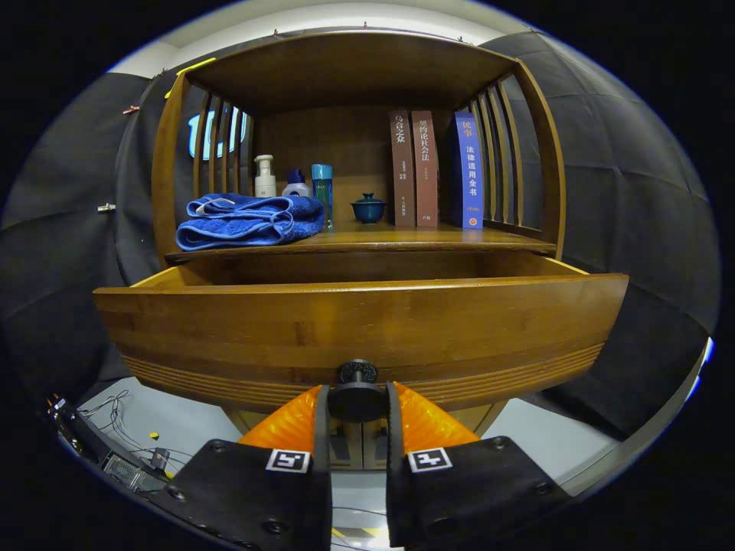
> I'd like to know which is nearer the camera: the point at (x=292, y=117) or the drawer knob at (x=357, y=394).
drawer knob at (x=357, y=394)
> Next: the point at (x=246, y=253) or the point at (x=528, y=344), which is closer to the camera?
point at (x=528, y=344)
> Can you tell how far the point at (x=485, y=291) is from the camera (inches)? Number only.
6.4
> What distance separates the point at (x=448, y=356) from the camera (inches)? Number only.
6.8
> In this picture, how far from the camera is the point at (x=243, y=371) (inches)? Number only.
6.7
> Looking at this photo, what's the depth of the point at (x=389, y=291) (inches)? Number only.
6.3
> dist the point at (x=485, y=291) to the drawer knob at (x=357, y=394) (inches)? Number only.
4.5
